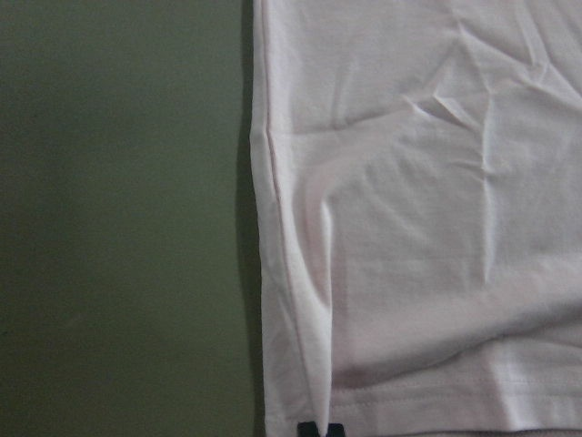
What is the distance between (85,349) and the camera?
0.542 feet

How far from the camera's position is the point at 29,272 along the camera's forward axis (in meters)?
0.167

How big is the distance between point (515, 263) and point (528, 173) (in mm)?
41

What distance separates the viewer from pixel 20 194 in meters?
0.170

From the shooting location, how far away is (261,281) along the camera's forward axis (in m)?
0.174

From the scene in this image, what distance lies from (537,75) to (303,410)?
0.181 metres

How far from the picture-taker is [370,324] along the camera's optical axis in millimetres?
174

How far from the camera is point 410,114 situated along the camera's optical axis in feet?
0.621

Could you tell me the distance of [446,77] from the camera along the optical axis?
193 mm

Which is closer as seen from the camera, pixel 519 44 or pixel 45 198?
pixel 45 198

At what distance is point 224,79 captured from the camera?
18.4 cm

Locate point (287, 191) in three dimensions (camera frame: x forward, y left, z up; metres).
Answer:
(0.178, 0.002, 0.012)

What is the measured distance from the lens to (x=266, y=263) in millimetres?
173

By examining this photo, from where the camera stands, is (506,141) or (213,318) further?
(506,141)

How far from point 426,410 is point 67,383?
14.2cm

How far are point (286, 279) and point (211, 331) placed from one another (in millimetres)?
37

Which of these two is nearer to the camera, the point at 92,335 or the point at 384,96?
the point at 92,335

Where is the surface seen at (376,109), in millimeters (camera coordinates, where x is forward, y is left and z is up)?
(188, -38, 49)

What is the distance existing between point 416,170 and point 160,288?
0.391 ft

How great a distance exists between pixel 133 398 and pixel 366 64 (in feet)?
0.561

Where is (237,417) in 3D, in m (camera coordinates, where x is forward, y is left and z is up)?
(0.167, 0.021, -0.077)
